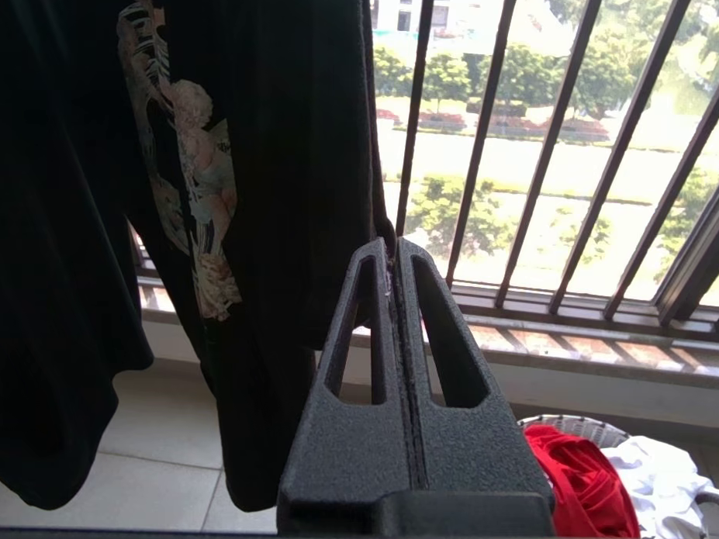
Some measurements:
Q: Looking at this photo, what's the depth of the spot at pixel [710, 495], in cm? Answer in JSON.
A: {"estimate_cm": 81.8}
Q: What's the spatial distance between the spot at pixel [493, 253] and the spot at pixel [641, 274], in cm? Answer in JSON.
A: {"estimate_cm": 34.1}
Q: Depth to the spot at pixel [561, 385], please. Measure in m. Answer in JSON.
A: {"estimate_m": 1.203}
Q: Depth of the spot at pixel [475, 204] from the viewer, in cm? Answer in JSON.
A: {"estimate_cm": 107.1}
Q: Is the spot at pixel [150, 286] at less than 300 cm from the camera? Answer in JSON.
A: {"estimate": true}
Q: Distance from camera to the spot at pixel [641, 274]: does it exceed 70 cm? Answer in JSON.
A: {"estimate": true}
